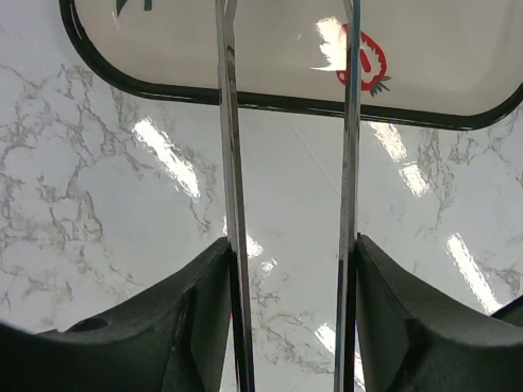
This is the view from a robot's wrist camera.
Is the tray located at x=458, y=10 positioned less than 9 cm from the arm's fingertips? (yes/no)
No
